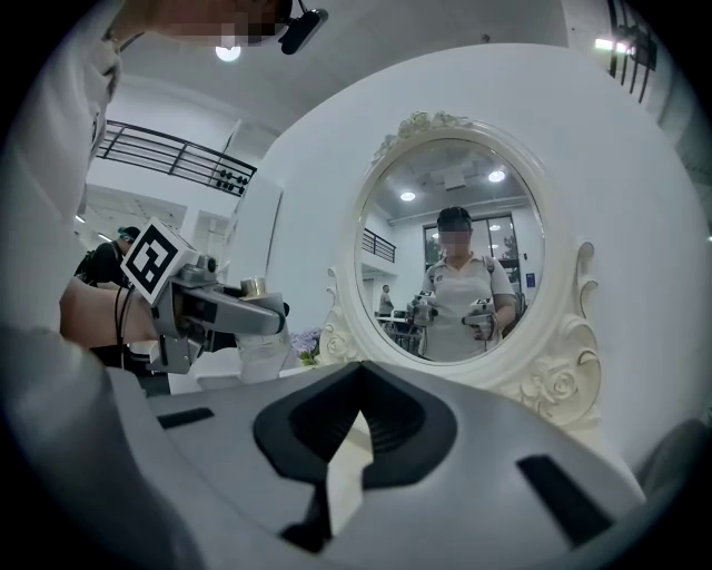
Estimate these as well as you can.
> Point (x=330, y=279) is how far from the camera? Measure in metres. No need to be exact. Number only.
0.42
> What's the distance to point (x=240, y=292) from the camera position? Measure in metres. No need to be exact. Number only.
0.21
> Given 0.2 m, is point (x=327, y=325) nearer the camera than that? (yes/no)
no
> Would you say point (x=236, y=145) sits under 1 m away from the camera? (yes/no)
no
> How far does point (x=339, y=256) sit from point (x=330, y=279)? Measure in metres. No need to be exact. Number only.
0.06
